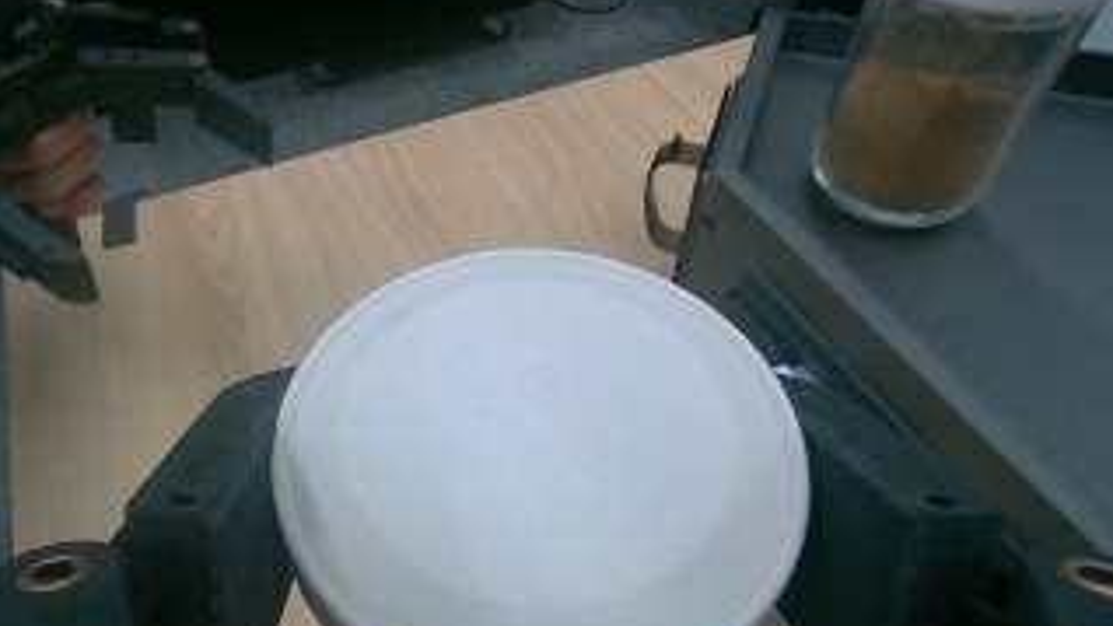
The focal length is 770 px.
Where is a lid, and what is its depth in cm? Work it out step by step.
Pixel: (540, 452)
Endpoints: (274, 477), (806, 477)
Span in the image = 806 − 274 = 532 px
Actual span ≈ 5.7 cm
Depth = focal length × actual span ÷ span in the image = 770 × 5.7 ÷ 532 = 8.2 cm
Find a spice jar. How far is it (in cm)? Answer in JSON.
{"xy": [971, 22], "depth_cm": 23.0}
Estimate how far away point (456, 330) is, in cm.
9.3
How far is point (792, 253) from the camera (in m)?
0.263
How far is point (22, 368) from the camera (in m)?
0.466
